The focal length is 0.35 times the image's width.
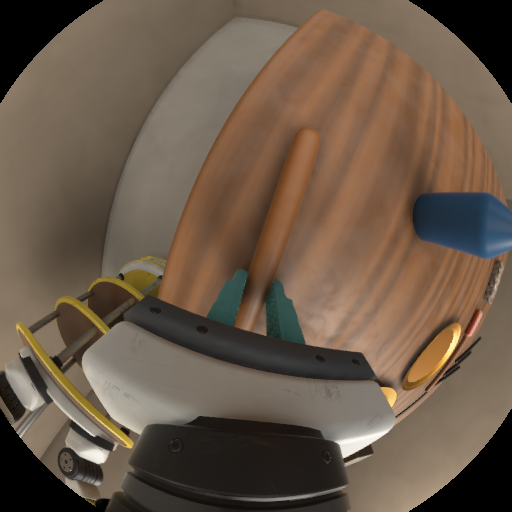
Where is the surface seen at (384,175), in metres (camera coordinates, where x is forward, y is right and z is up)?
(0.156, 0.149, 0.093)

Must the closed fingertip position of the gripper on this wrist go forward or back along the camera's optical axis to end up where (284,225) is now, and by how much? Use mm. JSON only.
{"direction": "back", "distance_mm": 35}

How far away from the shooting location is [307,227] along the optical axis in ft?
0.574

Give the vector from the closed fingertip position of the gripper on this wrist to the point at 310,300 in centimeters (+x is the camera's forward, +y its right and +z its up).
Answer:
(1.0, 6.1, -2.0)

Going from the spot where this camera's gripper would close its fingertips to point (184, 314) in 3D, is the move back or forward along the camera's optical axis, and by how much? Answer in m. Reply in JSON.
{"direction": "back", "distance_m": 0.116}

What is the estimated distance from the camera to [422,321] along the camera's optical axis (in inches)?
7.83

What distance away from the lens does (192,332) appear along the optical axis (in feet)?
0.194

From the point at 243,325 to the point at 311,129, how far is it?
0.652 feet

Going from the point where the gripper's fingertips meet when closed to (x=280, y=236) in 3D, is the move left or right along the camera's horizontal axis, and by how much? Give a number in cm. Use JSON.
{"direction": "right", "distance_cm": 2.0}

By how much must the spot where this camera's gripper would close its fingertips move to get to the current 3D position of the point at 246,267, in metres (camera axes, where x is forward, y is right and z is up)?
(0.004, -0.011, 0.019)

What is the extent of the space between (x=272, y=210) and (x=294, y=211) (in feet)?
0.062

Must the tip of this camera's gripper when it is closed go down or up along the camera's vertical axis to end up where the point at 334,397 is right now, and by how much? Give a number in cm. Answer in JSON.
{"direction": "down", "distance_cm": 1.7}

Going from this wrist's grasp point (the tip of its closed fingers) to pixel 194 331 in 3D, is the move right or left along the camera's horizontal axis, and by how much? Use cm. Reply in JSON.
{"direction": "left", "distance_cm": 2.4}

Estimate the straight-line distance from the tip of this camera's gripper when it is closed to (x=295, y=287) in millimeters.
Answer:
43

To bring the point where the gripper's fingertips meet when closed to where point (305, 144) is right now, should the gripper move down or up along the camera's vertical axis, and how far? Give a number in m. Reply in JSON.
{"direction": "up", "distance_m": 0.127}

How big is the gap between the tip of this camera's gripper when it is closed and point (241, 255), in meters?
0.035

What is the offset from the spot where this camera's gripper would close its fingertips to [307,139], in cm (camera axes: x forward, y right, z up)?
(-5.4, 4.4, 13.2)

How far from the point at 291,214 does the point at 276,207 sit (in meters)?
0.014

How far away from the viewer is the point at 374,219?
16.9 centimetres

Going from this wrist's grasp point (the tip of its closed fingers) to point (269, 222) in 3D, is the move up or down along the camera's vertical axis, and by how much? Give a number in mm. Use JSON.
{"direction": "up", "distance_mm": 59}
